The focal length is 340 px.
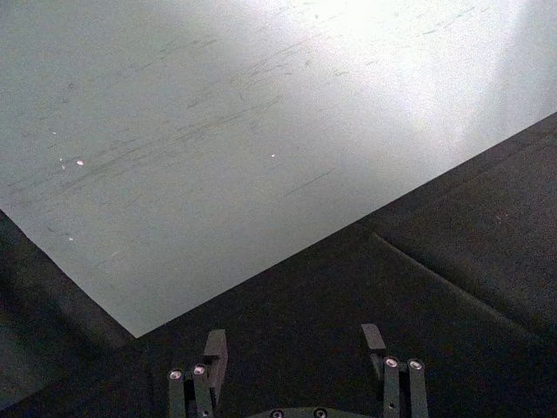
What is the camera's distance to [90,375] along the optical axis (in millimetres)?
379

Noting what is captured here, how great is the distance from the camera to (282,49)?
24.84 inches

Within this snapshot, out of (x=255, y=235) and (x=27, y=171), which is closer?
(x=27, y=171)

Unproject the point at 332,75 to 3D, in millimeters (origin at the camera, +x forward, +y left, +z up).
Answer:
(678, -103, 254)

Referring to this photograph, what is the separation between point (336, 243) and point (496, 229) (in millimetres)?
174

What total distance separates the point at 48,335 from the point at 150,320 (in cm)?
20.9

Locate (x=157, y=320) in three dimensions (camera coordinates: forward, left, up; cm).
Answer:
(73.1, 26.1, -24.9)

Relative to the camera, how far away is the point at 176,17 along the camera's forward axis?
1.841 feet

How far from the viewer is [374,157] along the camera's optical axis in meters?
0.772

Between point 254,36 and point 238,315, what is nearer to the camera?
point 238,315

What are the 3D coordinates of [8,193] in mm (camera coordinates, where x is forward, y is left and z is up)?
(564, 452, 17)

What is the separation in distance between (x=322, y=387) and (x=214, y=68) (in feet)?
1.737

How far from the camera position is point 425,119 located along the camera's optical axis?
788 millimetres

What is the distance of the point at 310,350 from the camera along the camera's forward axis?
31.0 centimetres

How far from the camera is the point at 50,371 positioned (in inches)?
21.64

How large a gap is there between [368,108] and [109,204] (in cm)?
55.0

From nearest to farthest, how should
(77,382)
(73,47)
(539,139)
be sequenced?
(77,382) < (539,139) < (73,47)

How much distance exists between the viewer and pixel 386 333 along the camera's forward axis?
0.976 ft

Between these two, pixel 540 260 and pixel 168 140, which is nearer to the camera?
pixel 540 260

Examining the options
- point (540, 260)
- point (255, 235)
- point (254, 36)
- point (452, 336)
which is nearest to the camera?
point (452, 336)

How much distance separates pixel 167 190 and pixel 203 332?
1.120ft

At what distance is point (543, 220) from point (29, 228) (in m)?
0.747

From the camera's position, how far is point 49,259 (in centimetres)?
53.2
